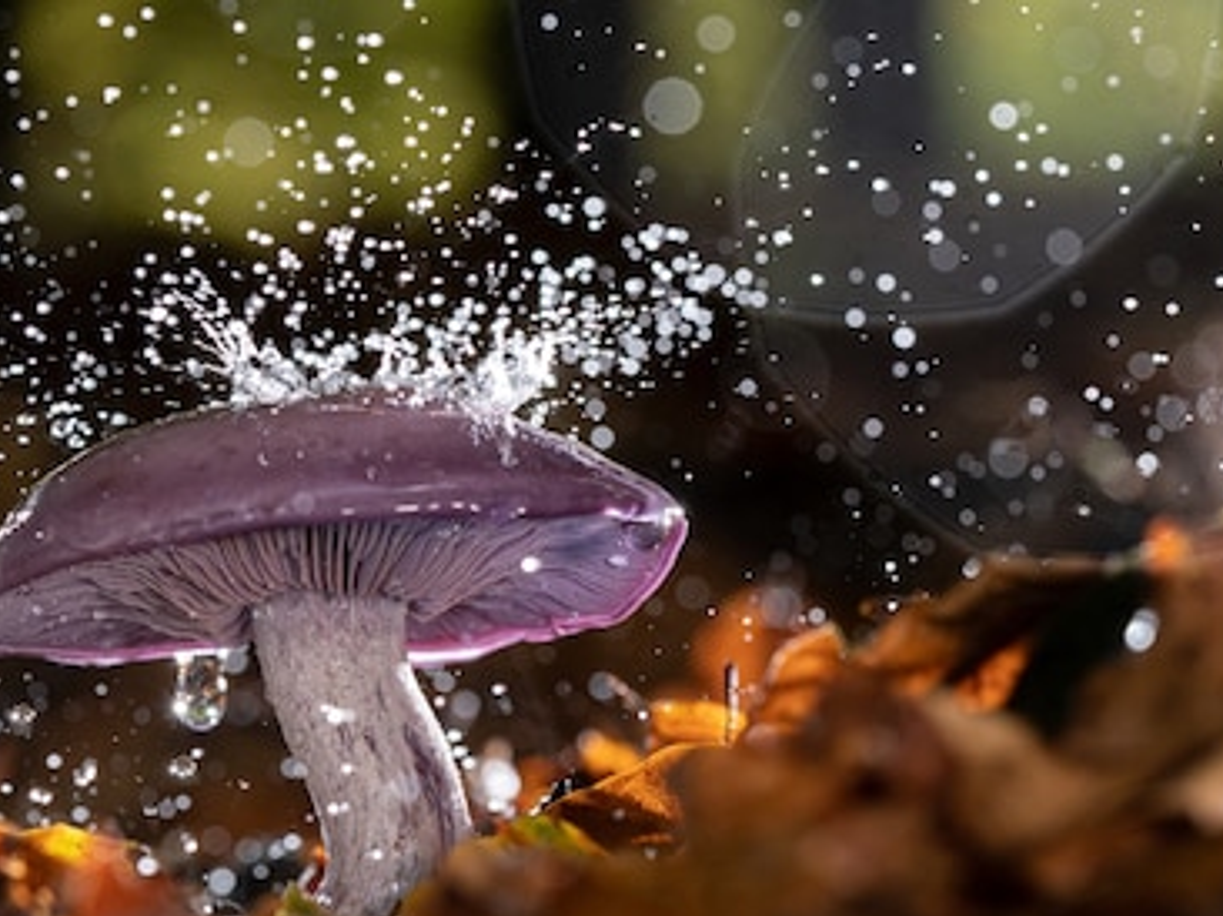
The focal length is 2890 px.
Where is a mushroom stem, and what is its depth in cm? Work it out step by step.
Pixel: (362, 743)
Endpoints: (315, 596), (405, 890)
Span in the image = √((405 − 315)² + (890 − 596)²) = 307 px
Real span ≈ 3.4 cm
Depth = focal length × real span ÷ span in the image = 2890 × 3.4 ÷ 307 = 32.0 cm
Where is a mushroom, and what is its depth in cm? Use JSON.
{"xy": [325, 583], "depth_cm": 32.0}
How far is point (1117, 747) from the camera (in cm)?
15.3
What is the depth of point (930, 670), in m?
0.176
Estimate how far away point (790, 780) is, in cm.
15.4
